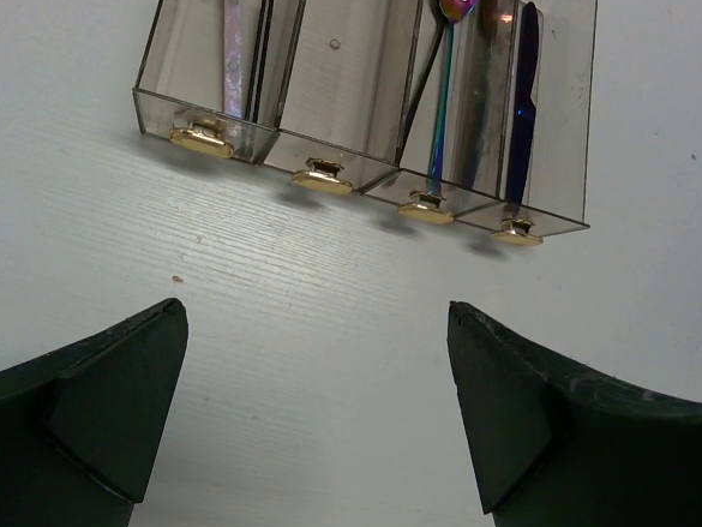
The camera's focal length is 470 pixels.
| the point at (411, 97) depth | 38.0 centimeters |
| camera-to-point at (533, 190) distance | 42.0 centimeters |
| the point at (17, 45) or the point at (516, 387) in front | the point at (516, 387) |
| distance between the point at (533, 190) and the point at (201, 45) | 29.6 centimeters |
